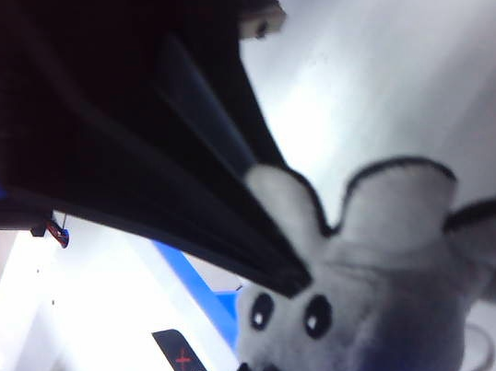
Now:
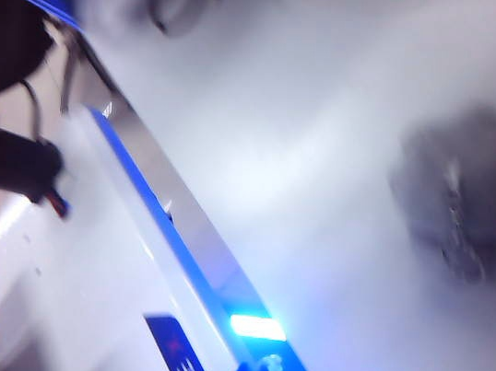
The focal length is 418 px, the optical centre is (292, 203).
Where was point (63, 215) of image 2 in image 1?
[64, 244]
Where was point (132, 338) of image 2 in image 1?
[144, 357]
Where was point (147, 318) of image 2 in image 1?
[155, 334]
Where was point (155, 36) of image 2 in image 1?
hidden
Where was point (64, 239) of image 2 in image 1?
[69, 266]
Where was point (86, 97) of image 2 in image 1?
hidden
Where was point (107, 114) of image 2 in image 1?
hidden
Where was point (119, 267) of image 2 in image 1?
[121, 287]
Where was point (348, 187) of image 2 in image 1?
[321, 167]
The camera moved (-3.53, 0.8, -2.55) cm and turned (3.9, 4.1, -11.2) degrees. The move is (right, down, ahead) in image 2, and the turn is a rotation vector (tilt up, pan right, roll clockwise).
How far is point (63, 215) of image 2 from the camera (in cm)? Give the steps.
Match in image 1: (64, 244)
Lens distortion: small
Without the rotation = (64, 244) rotated by (-3.9, -4.1, 11.2) degrees = (16, 225)
Disparity in x = 16 - 63 = -47 px
Pixels from centre = 16 - 292 = -276 px
Depth = (focal length * move right - pixels from centre * move ahead) / disparity = (418 * (-3.53) - (-276) * (-2.55)) / (-47) = (-1475.54 - 703.8) / (-47) = -2179.34 / (-47) = 46.4 cm
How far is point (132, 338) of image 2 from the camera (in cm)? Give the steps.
Match in image 1: (144, 357)
Lens distortion: small
Without the rotation = (144, 357) rotated by (-3.9, -4.1, 11.2) degrees = (73, 359)
Disparity in x = 73 - 132 = -59 px
Pixels from centre = 73 - 292 = -219 px
Depth = (focal length * move right - pixels from centre * move ahead) / disparity = (418 * (-3.53) - (-219) * (-2.55)) / (-59) = (-1475.54 - 558.45) / (-59) = -2033.99 / (-59) = 34.5 cm
